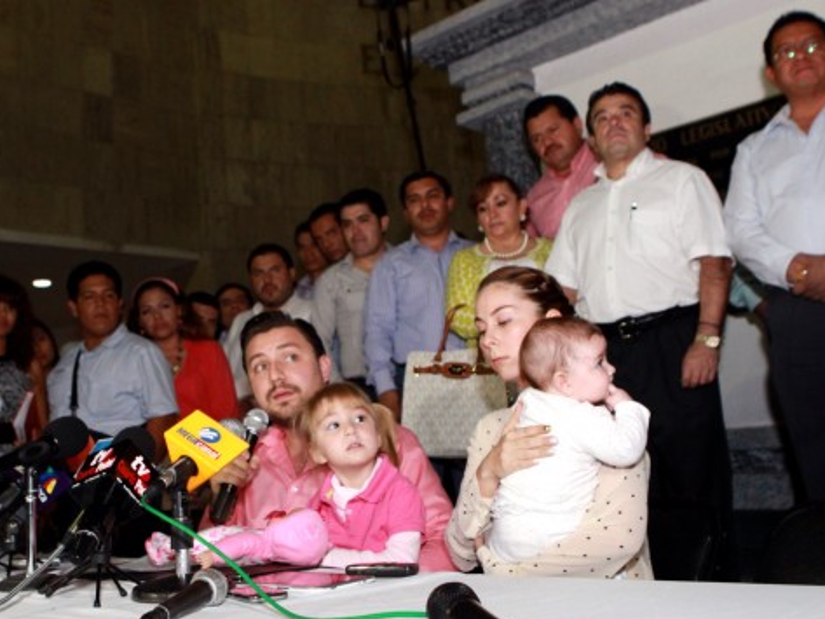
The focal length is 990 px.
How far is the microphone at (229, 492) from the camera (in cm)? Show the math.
Edges: (260, 408), (212, 522)
Real size across the line of sight: about 22.8 cm
Size in the image = sqrt((260 - 212)^2 + (522 - 408)^2) = 124 px
Depth = focal length * real size / size in the image = 990 * 22.8 / 124 = 182.0 cm
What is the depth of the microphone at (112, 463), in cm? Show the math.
Edges: (75, 472), (157, 472)
Real size across the line of sight: about 12.5 cm
Size in the image = 157 - 75 = 82 px
Depth = focal length * real size / size in the image = 990 * 12.5 / 82 = 150.9 cm
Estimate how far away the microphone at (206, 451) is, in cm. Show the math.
Edges: (186, 489), (247, 442)
Real size across the line of sight: about 12.6 cm
Size in the image = sqrt((247 - 186)^2 + (489 - 442)^2) = 77 px
Depth = focal length * real size / size in the image = 990 * 12.6 / 77 = 162.0 cm
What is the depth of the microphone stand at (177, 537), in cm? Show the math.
Edges: (185, 488), (139, 603)
Real size across the line of sight: about 18.8 cm
Size in the image = sqrt((185 - 139)^2 + (603 - 488)^2) = 124 px
Depth = focal length * real size / size in the image = 990 * 18.8 / 124 = 150.1 cm
